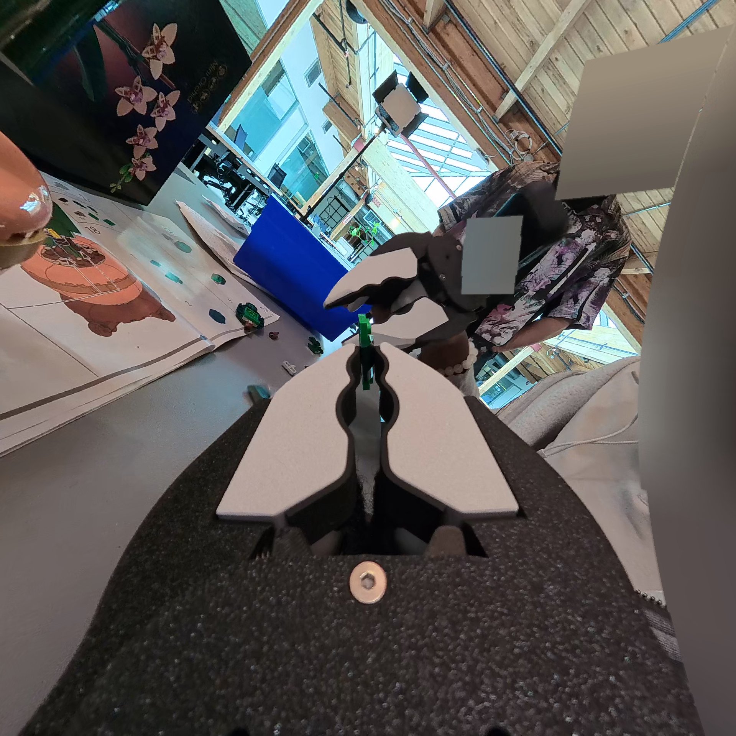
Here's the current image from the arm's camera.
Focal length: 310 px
Say the depth of the bright green plate at pixel (x=364, y=333). (in centimetres) A rough figure will do. Leave out the unit.
13

Give me the direct distance from the patterned shirt at pixel (x=557, y=278) to the bright green plate at pixel (x=364, y=333). (in centimetres) A rough figure will do. Leave out the unit.
98

What's the distance from my viewpoint to the patterned shirt at pixel (x=557, y=278)? (in centimetres) A rough figure will do. Leave out the unit.
90

From where this photo was taken, how far away is the blue bin at pixel (x=294, y=271)? (in centimetres) A rough figure will do. Leave out the unit.
45

what depth is the green sub-assembly at pixel (x=248, y=312) at
(in centimetres) A rough figure will do. Leave out the unit.
32

Does point (x=388, y=267) or point (x=251, y=11) sit farther from the camera?
point (x=251, y=11)

